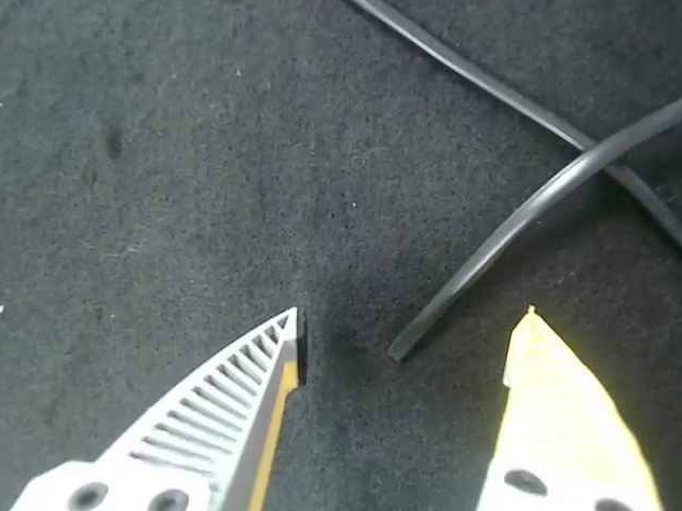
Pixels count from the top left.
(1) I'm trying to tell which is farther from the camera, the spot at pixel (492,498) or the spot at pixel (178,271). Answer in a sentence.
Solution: The spot at pixel (178,271) is deeper.
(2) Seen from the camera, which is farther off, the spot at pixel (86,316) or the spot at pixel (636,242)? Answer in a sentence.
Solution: The spot at pixel (86,316) is the farther one.
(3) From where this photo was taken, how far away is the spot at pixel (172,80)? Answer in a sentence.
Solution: Its depth is about 13.7 cm.
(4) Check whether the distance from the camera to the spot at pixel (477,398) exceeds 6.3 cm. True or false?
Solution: true
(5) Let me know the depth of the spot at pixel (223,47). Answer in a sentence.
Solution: The depth is 13.5 cm.
